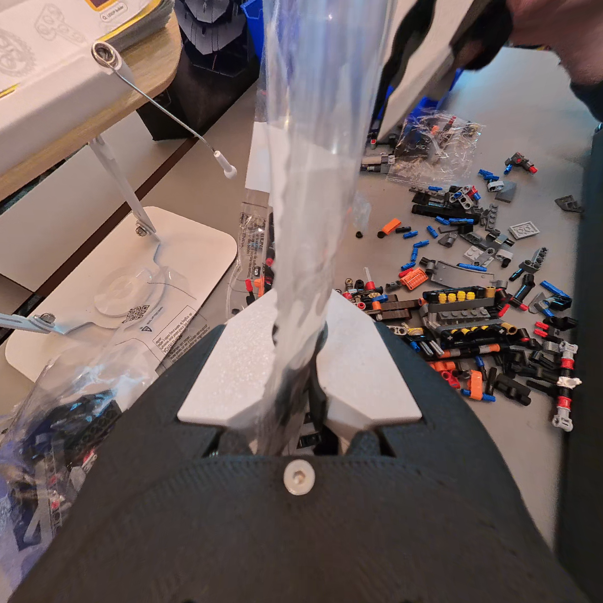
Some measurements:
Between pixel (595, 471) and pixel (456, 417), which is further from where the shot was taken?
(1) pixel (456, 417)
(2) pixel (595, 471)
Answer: (2) pixel (595, 471)
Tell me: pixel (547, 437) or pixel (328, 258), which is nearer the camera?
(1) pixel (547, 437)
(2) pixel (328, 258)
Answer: (2) pixel (328, 258)
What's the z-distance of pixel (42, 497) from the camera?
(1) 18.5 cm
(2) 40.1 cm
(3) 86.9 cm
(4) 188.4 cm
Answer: (1) 18.5 cm
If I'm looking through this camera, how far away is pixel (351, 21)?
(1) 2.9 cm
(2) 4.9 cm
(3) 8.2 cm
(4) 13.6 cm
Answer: (2) 4.9 cm
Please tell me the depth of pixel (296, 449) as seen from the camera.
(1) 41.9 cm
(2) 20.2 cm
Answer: (2) 20.2 cm
